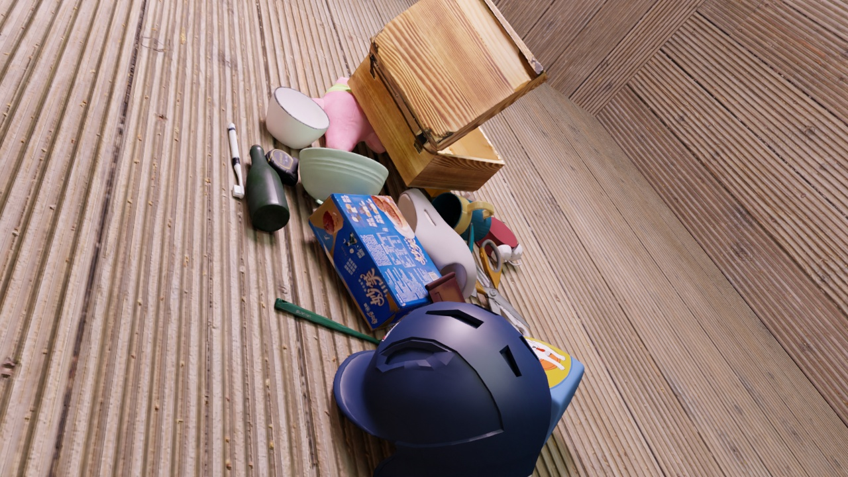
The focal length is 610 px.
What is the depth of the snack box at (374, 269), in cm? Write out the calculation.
Edges: (332, 193), (405, 314)
Real size ≈ 21.8 cm
Size in the image = √((405 - 332)² + (314 - 193)²) = 141 px
Depth = focal length · real size / size in the image = 610 · 21.8 / 141 = 94.3 cm
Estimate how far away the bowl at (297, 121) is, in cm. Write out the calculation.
Edges: (269, 101), (325, 132)
Real size ≈ 11.9 cm
Size in the image = √((325 - 269)² + (132 - 101)²) = 64 px
Depth = focal length · real size / size in the image = 610 · 11.9 / 64 = 113.4 cm
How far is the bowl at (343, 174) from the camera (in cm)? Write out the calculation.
Edges: (298, 172), (388, 172)
Real size ≈ 14.9 cm
Size in the image = 388 - 298 = 90 px
Depth = focal length · real size / size in the image = 610 · 14.9 / 90 = 101.0 cm
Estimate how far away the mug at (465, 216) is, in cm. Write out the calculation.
Edges: (432, 200), (492, 215)
Real size ≈ 12.0 cm
Size in the image = √((492 - 432)² + (215 - 200)²) = 62 px
Depth = focal length · real size / size in the image = 610 · 12.0 / 62 = 118.1 cm
